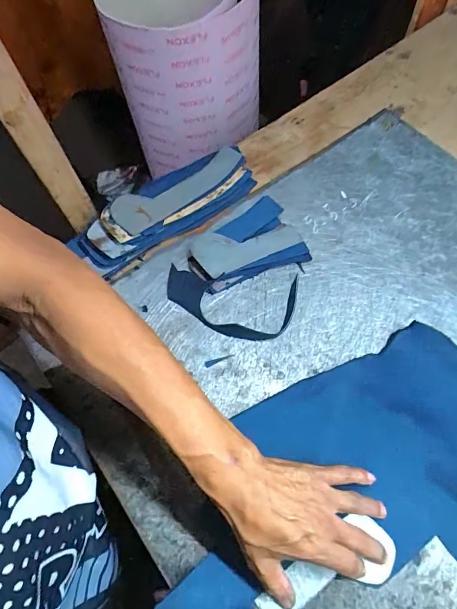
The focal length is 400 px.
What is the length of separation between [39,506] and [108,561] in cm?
19.5

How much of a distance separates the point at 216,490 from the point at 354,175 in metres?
0.464

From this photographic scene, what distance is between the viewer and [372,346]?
0.473 m

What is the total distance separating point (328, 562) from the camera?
333mm

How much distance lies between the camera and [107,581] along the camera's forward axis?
42.2 centimetres

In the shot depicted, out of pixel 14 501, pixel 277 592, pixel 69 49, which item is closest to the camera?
pixel 14 501

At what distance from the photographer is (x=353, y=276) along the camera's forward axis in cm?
51.4

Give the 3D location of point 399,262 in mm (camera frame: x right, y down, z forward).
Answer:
(222, -54, 520)

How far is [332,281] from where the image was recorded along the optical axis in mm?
512

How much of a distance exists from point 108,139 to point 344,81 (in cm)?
87.2

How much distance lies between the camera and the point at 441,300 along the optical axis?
49.6 centimetres

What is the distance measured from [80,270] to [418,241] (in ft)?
1.427

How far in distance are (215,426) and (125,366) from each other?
0.295ft

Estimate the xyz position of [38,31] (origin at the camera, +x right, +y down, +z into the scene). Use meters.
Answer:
(-0.501, -0.721, 1.059)

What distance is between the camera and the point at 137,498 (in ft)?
1.337

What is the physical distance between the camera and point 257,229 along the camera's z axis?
0.535m

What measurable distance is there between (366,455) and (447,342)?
0.152m

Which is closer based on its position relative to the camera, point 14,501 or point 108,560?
point 14,501

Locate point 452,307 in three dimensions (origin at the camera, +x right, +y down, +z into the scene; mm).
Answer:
(274, 4, 491)

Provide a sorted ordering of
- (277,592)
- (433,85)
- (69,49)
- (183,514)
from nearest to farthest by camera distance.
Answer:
1. (277,592)
2. (183,514)
3. (433,85)
4. (69,49)

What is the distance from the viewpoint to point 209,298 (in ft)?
1.652

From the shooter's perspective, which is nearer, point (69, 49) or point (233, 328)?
point (233, 328)
